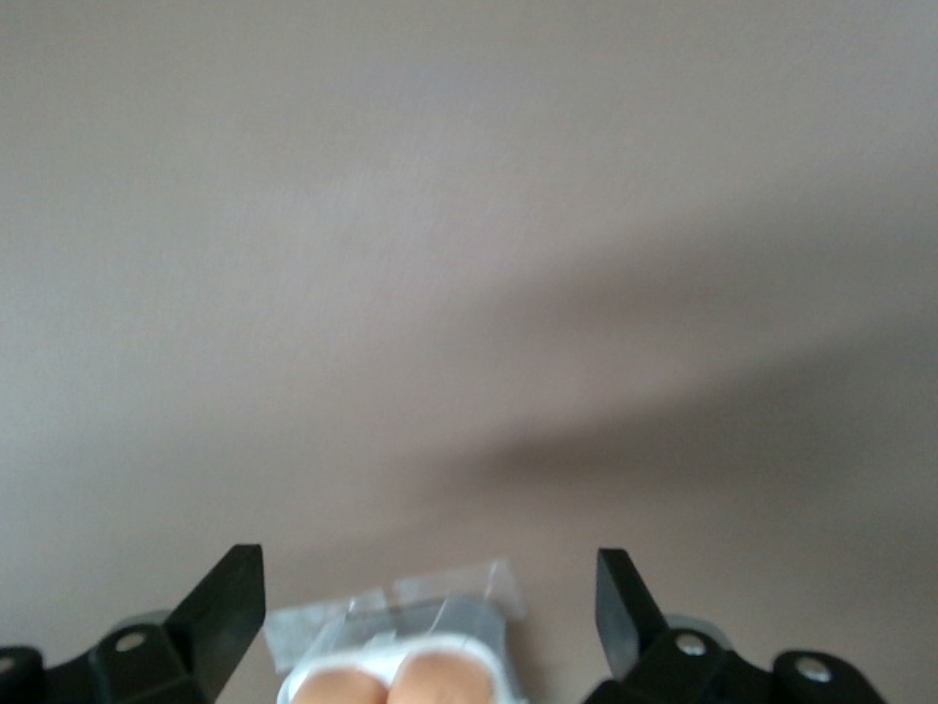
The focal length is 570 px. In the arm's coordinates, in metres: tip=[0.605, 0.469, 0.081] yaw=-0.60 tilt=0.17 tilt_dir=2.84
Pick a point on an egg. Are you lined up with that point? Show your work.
Egg: pixel (431, 678)
Spot straight below the gripper: (477, 459)
Gap right in the image ≈ -0.016 m
Gap up in the image ≈ -0.083 m
Image right, in the arm's axes = (cos(yaw), sin(yaw)) = (cos(-0.60), sin(-0.60)) = (0.825, -0.565)
Image up, in the arm's axes = (-sin(yaw), cos(yaw)) = (0.565, 0.825)
Move = gap right × image right + gap up × image up = -0.016 × (0.825, -0.565) + (-0.083) × (0.565, 0.825) = (-0.060, -0.059) m
New position = tip + move = (0.605, 0.469) + (-0.060, -0.059) = (0.545, 0.410) m
Distance to move = √((-0.060)² + (-0.059)²) = 0.084 m
Lined up (within 0.02 m)? 0.084 ≥ 0.02, so no
